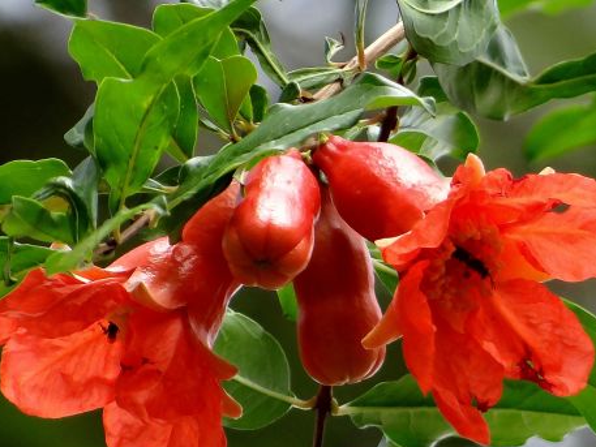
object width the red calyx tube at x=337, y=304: 1.2 centimetres
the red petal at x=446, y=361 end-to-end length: 2.8 centimetres
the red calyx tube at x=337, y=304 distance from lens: 30.0 centimetres
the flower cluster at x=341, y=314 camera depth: 30.1 centimetres
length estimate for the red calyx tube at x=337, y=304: 3.0 centimetres
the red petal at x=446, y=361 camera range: 29.4 centimetres
